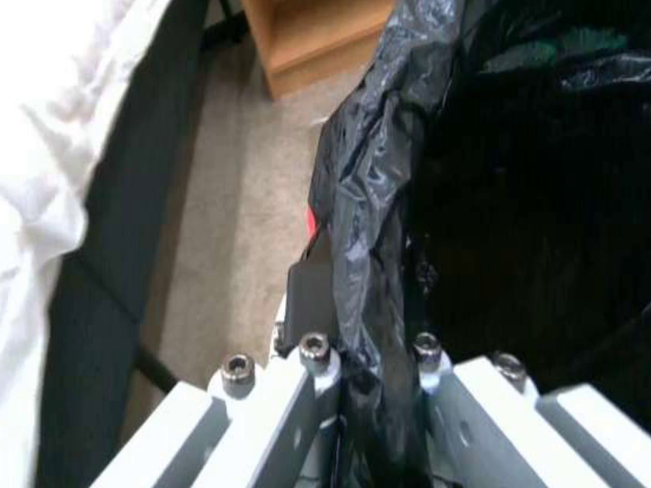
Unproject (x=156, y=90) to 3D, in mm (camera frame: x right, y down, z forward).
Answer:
(-271, -183, 603)

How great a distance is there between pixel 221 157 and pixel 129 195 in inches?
18.60

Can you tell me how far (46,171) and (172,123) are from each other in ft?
1.246

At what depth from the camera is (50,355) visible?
0.330m

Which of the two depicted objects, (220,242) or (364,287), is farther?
(220,242)

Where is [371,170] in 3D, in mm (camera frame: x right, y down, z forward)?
(13, -16, 109)

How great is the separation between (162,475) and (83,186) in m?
0.386

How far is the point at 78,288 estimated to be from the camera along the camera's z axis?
37.6 centimetres

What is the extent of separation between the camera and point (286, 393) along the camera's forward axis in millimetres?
81

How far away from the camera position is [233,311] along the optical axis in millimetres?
693

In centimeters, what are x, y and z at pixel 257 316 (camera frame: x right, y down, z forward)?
(-12.0, 9.6, 67.2)

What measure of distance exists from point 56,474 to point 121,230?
0.723 ft

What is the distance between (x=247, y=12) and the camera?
884mm

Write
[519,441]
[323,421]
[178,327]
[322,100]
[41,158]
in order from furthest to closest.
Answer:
[322,100] > [178,327] > [41,158] > [323,421] > [519,441]

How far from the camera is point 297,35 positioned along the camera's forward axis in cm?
100.8

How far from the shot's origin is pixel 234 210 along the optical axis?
2.743 ft

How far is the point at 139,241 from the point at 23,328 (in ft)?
0.817

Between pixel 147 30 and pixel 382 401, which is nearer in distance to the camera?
pixel 382 401

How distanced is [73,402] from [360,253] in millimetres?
366

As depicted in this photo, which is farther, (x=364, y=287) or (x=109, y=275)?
(x=109, y=275)

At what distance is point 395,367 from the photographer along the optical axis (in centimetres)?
9.2

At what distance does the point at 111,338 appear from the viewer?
41.3 cm

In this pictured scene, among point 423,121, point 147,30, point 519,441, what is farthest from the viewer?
point 147,30
